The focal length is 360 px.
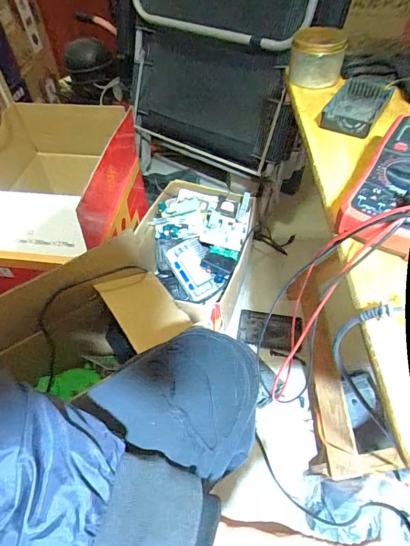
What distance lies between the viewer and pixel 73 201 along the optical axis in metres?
0.723

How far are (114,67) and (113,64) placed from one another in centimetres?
1.1

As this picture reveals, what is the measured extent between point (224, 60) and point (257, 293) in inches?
24.41

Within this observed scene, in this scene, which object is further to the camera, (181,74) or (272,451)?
(181,74)

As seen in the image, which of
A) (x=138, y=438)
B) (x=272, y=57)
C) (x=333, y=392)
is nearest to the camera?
(x=138, y=438)

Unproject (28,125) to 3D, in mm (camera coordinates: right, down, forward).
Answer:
(-440, -370, 898)

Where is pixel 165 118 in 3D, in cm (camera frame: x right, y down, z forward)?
(-11.5, -44.6, 103.7)

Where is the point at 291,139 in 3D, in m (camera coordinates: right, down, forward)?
(0.217, -0.338, 0.907)

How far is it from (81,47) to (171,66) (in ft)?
1.568

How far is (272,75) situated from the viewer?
83.0 centimetres

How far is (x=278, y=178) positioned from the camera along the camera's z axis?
1006 millimetres

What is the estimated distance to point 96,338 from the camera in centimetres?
72.0

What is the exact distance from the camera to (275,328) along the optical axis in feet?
3.002

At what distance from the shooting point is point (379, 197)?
1.146ft

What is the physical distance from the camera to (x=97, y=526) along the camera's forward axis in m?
0.246

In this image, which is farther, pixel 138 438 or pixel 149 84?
pixel 149 84

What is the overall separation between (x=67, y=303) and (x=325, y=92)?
54.3cm

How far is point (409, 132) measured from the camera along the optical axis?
0.403m

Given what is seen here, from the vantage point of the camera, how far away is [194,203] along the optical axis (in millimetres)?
905

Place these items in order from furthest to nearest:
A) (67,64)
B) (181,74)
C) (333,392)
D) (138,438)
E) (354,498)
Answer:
1. (67,64)
2. (181,74)
3. (333,392)
4. (354,498)
5. (138,438)

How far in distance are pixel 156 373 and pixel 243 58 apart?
0.788m

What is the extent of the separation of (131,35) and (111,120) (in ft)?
1.134

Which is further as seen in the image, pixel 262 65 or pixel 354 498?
pixel 262 65
